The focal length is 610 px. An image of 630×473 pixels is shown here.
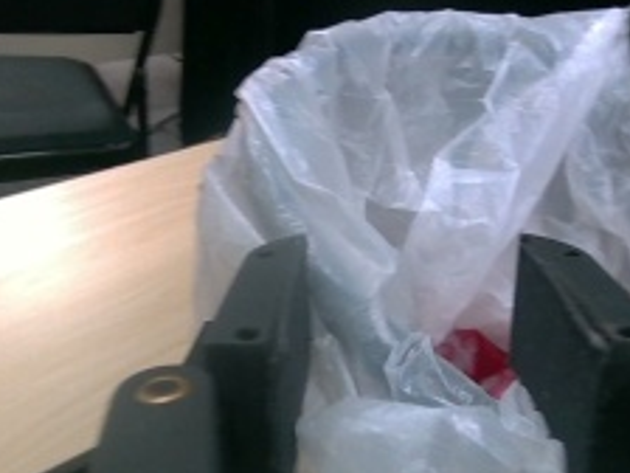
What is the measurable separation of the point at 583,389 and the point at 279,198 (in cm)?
6.9

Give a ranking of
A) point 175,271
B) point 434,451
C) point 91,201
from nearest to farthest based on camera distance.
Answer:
1. point 434,451
2. point 175,271
3. point 91,201

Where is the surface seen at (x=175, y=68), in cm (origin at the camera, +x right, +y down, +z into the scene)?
(-43.6, -52.8, 196.8)

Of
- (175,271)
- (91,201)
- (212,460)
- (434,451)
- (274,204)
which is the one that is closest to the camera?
(212,460)

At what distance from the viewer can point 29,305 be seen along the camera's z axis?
454mm

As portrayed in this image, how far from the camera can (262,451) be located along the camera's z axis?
0.076 metres

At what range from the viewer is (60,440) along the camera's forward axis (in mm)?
372

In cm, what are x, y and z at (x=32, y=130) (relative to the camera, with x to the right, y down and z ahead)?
(-48.5, -18.2, 108.7)

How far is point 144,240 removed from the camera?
20.98 inches

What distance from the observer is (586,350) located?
0.239 ft

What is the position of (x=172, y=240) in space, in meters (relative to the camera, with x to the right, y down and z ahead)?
(-0.122, 0.004, 0.540)

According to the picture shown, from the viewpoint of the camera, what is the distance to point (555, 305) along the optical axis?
8.3 centimetres

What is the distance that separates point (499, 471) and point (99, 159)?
115.5cm

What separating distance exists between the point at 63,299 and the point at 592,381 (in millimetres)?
450

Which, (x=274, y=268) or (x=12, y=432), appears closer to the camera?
(x=274, y=268)

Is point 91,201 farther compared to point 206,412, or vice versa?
point 91,201

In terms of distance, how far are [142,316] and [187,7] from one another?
132.7 centimetres

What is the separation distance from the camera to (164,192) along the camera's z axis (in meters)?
0.593

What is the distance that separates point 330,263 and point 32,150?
108.5cm

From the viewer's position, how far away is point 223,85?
1.773 meters

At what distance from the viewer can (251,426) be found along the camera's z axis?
0.076 meters

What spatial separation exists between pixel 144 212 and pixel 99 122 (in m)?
0.659

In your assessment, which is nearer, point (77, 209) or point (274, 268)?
point (274, 268)
